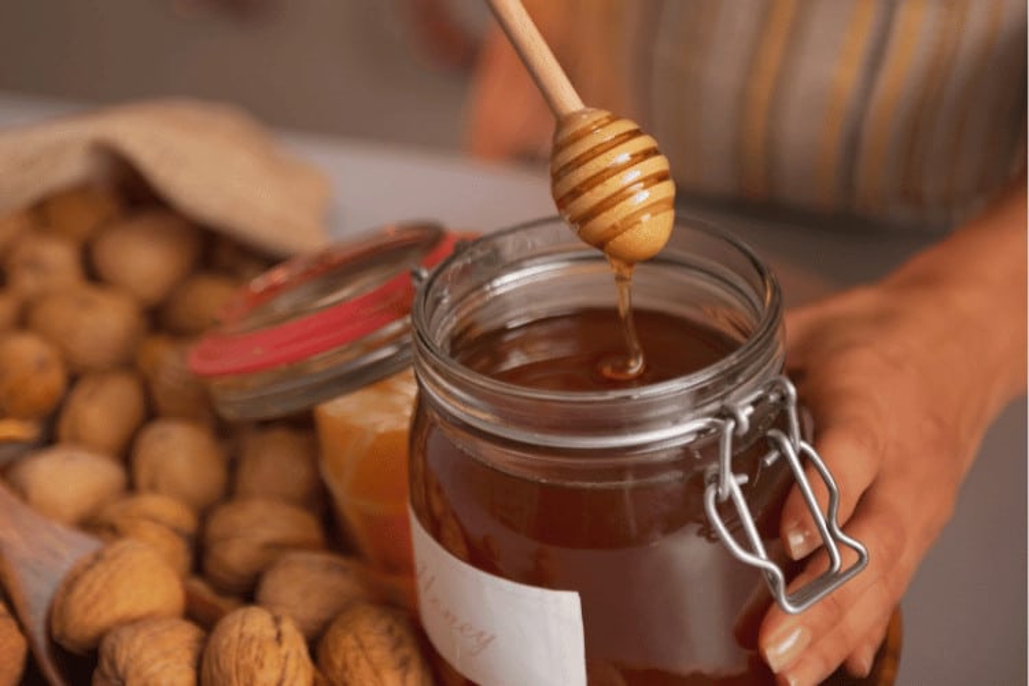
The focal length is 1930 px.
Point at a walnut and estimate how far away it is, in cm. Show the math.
Location: (113, 593)
Edges: (50, 624), (169, 567)
Span in pixels = √((169 - 50)² + (624 - 567)²) = 132 px
Physical span ≈ 3.7 cm
Distance from the camera = focal length · physical span / span in pixels = 1930 · 3.7 / 132 = 54.1 cm
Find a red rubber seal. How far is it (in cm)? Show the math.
Location: (321, 321)
Edges: (190, 365), (458, 239)
Span in pixels = √((458 - 190)² + (365 - 239)²) = 296 px
Physical span ≈ 9.0 cm
Distance from the camera = focal length · physical span / span in pixels = 1930 · 9.0 / 296 = 58.7 cm
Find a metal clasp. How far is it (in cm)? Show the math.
Location: (795, 458)
Edges: (742, 398), (817, 601)
Span in pixels = √((817 - 742)² + (601 - 398)²) = 216 px
Physical span ≈ 5.1 cm
Distance from the camera = focal length · physical span / span in pixels = 1930 · 5.1 / 216 = 45.6 cm
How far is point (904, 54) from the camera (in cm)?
73.6
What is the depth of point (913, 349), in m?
0.572
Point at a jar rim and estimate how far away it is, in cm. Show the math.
Location: (613, 393)
Edges: (413, 329), (781, 316)
Span in pixels = √((781 - 413)² + (329 - 316)²) = 368 px
Physical span ≈ 9.0 cm
Distance from the camera = focal length · physical span / span in pixels = 1930 · 9.0 / 368 = 47.2 cm
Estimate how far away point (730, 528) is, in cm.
47.0
